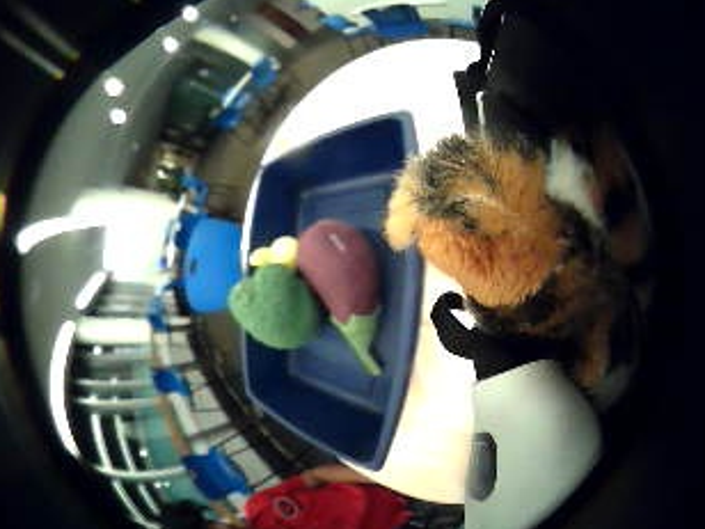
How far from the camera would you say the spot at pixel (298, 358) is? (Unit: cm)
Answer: 30 centimetres
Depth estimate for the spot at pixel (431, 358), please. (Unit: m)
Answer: 0.22 metres
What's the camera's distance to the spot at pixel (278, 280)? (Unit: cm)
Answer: 18 centimetres
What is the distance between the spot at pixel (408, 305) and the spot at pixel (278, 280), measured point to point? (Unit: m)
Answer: 0.13 metres
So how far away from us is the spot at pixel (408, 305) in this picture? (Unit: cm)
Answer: 14 centimetres
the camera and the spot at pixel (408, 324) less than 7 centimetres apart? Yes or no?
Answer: no
